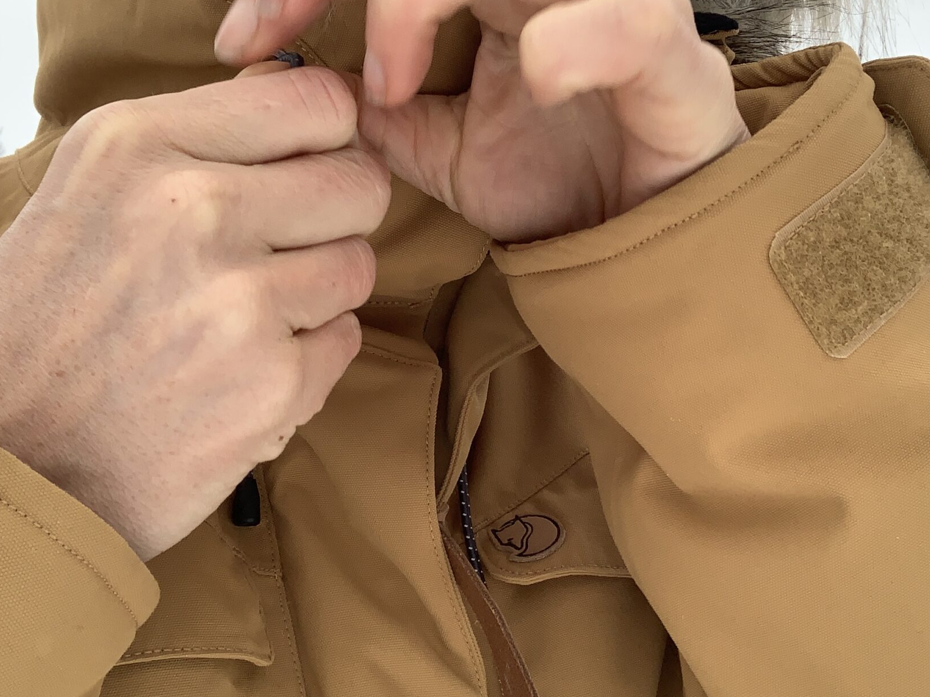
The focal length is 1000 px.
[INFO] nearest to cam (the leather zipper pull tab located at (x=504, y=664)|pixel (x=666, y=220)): pixel (x=666, y=220)
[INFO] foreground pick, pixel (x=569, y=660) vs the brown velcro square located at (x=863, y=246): the brown velcro square located at (x=863, y=246)
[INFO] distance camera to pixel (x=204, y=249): 21 cm
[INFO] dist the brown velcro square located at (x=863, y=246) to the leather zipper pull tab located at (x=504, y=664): 14 cm
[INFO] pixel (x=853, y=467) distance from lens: 23 cm
